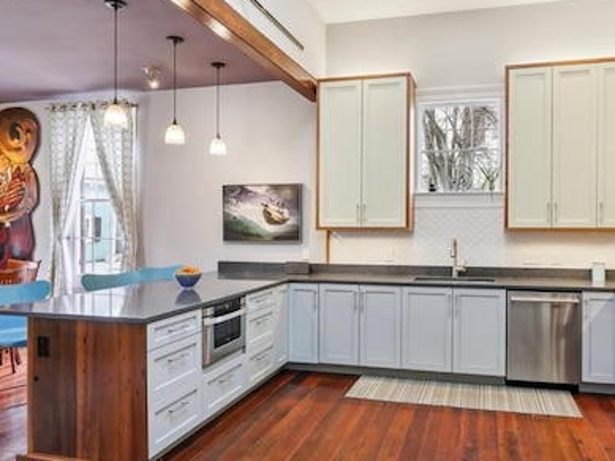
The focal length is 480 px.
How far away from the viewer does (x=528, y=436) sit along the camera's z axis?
10.0ft

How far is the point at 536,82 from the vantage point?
408cm

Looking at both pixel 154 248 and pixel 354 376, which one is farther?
pixel 154 248

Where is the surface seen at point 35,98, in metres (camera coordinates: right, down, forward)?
(-3.28, -1.62, 6.34)

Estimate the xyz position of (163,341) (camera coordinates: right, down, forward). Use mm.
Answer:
(-806, 639, 2878)

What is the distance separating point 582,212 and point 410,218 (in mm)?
1540

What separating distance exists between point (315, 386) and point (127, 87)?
390 cm

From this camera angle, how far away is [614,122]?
12.6 ft

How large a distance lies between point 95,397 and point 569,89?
4271 mm

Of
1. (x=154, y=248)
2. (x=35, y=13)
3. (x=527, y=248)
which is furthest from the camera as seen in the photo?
(x=154, y=248)

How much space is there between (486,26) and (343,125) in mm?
1705

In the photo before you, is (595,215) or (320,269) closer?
(595,215)

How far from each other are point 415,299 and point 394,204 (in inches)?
36.8

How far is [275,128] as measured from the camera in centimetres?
527

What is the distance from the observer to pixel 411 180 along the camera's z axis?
4.57 metres

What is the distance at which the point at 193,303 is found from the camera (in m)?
3.17

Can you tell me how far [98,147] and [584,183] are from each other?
5.27 m

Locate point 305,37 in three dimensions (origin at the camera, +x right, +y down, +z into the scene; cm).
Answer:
(0, -185, 462)

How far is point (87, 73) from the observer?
17.1ft

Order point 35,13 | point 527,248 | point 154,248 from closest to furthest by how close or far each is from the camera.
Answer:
point 35,13 < point 527,248 < point 154,248

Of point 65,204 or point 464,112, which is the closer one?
point 464,112

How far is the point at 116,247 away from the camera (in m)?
6.11

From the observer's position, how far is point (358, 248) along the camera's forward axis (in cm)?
500
